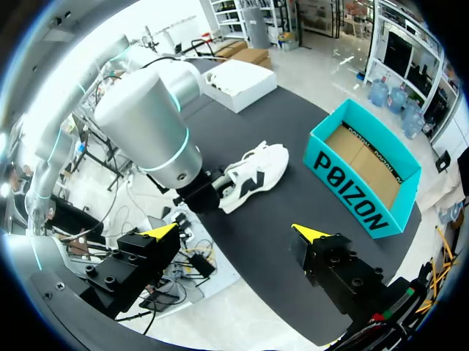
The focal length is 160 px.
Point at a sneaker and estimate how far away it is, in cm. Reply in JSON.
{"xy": [261, 167], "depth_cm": 44.4}
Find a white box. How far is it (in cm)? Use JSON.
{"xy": [242, 82], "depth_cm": 74.6}
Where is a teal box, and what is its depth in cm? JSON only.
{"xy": [363, 123], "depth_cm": 42.6}
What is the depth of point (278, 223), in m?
0.453
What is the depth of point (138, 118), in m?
0.136
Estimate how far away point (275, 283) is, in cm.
37.1
